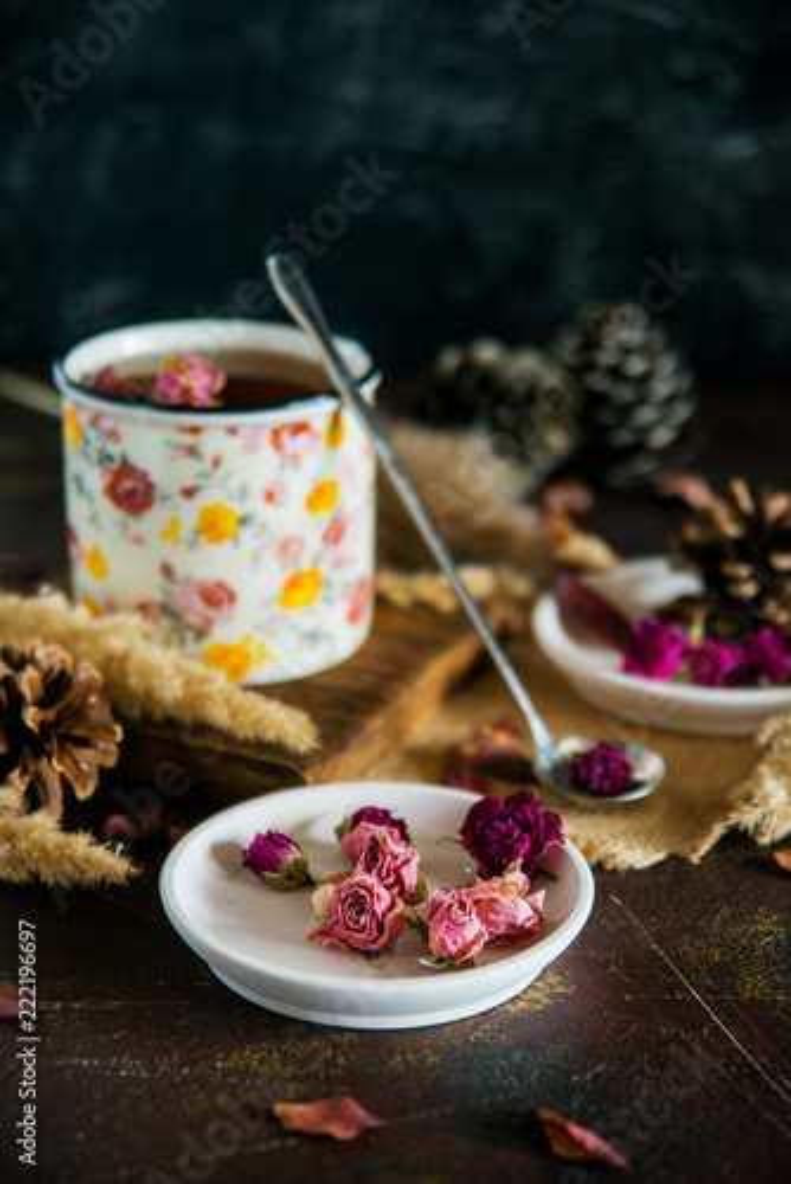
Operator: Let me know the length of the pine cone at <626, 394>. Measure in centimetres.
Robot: My estimate is 6.4 cm.
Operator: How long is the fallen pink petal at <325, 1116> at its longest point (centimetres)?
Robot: It comes to about 2.2 cm.
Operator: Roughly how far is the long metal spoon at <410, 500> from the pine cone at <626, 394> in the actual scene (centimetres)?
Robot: Estimated: 20.2 cm.
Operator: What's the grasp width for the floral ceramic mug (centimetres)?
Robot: Maybe 9.6 cm.
